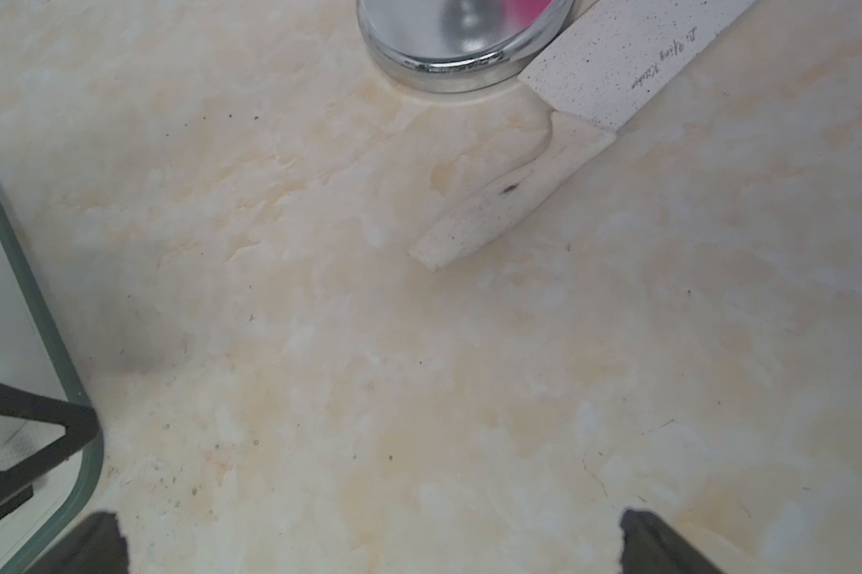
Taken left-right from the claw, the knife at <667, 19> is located 16.2 centimetres to the right.
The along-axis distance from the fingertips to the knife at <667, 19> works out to 24.1 centimetres.
